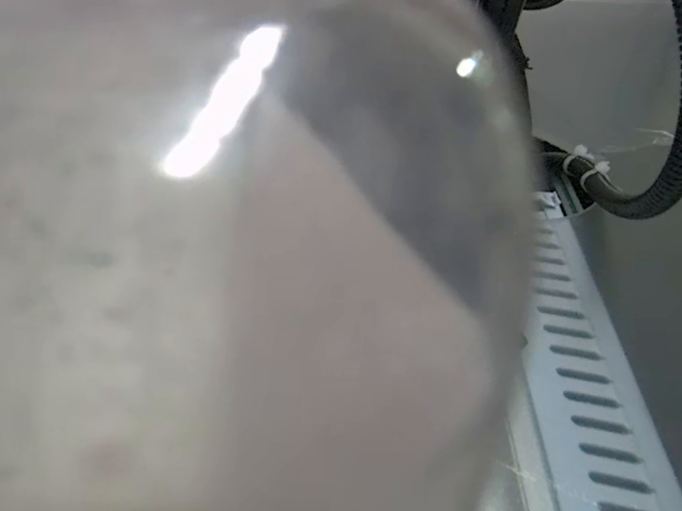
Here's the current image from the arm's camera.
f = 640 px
> Estimate the camera's range to the spot at x=561, y=198. (Unit: cm) Digits only.
40.6
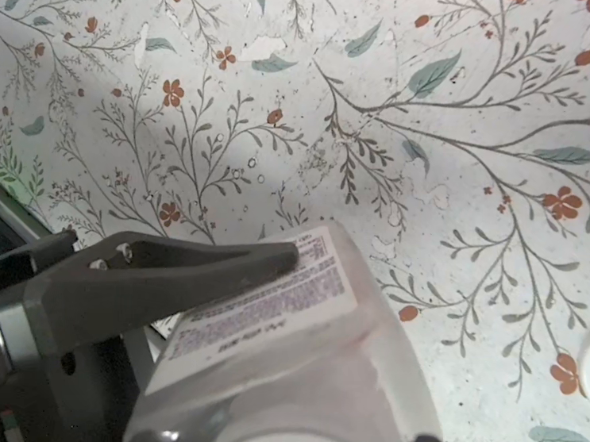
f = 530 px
> Estimate the camera's range to the spot at x=493, y=391. (Unit: cm) Digits only.
27.1
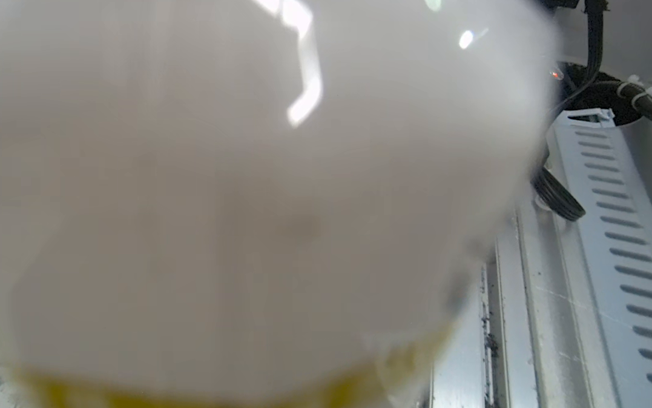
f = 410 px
> Estimate the camera's range to the spot at x=502, y=303. (Unit: cm) Digits only.
24.0
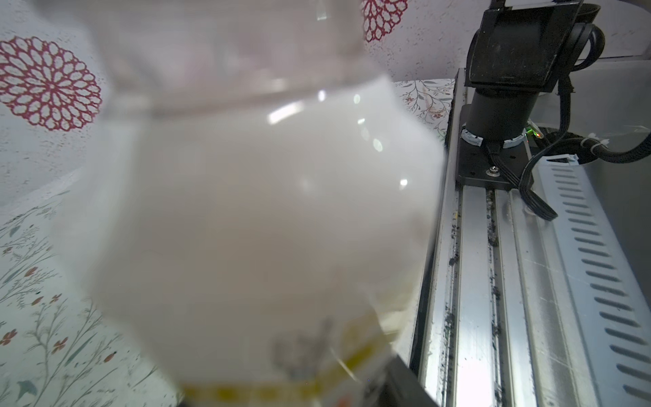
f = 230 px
> Estimate the camera's range to the spot at x=407, y=37. (Unit: cm) Digits only.
51.7
